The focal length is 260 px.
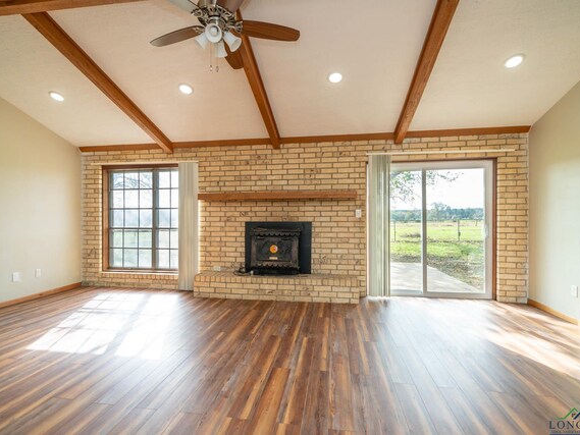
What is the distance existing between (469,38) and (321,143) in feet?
6.97

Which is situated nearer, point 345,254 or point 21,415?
point 21,415

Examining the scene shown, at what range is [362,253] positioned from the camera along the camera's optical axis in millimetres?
4075

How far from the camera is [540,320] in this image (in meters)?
3.12

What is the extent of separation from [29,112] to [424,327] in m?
6.09

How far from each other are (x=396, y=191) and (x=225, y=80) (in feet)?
9.59

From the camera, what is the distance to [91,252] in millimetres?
4798

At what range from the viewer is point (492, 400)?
172 cm

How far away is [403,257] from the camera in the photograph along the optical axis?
165 inches

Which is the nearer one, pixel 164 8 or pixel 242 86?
pixel 164 8

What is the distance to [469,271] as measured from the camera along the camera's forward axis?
4054 millimetres

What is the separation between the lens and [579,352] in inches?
92.8

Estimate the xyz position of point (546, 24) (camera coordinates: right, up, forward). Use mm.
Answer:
(2352, 1764, 2390)

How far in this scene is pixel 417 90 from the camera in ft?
9.71

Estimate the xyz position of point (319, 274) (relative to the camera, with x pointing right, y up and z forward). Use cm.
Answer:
(46, -89, 411)

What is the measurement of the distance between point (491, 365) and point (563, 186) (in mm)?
2517

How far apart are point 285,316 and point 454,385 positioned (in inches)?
73.0

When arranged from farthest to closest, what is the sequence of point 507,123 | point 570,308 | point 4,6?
point 507,123 > point 570,308 > point 4,6

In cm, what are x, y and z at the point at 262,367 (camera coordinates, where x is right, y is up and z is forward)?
(-22, -120, 211)

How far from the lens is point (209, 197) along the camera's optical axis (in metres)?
4.20

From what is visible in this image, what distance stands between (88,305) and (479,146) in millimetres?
6004

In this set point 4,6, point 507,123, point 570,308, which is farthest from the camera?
point 507,123

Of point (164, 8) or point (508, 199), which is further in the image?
point (508, 199)
